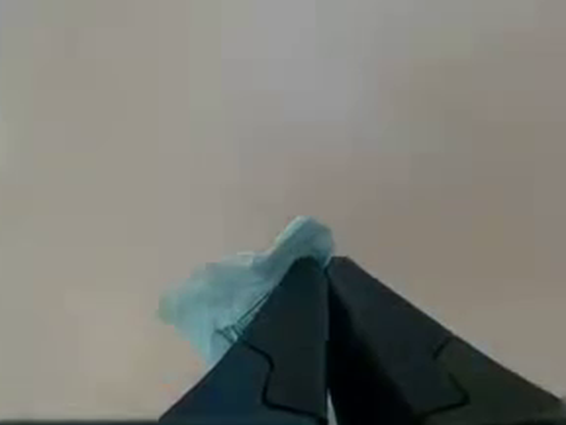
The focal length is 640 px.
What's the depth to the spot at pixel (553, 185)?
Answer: Maybe 16 centimetres.
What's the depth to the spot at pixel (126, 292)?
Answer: Maybe 19 centimetres.
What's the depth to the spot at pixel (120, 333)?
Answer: Maybe 19 centimetres.
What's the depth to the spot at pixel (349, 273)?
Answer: Maybe 10 centimetres.
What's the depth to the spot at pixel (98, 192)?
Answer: Maybe 18 centimetres.
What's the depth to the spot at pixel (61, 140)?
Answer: Maybe 18 centimetres.
